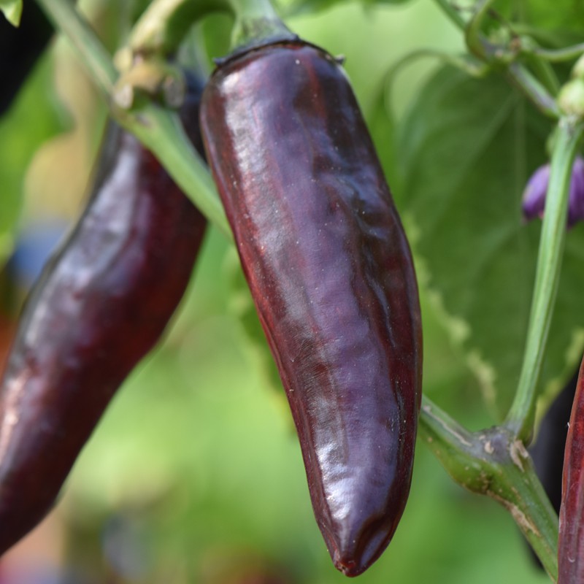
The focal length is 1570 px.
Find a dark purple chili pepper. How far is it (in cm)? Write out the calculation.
Position in the image: (325, 282)
Edge pixels: (270, 44), (383, 548)
Size in pixels = √((383 - 270)² + (548 - 44)²) = 517 px
True size ≈ 8.0 cm
Depth = focal length · true size / size in pixels = 1570 · 8.0 / 517 = 24.3 cm
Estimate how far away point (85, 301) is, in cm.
32.0
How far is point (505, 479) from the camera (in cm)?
24.3
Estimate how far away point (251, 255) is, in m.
0.248
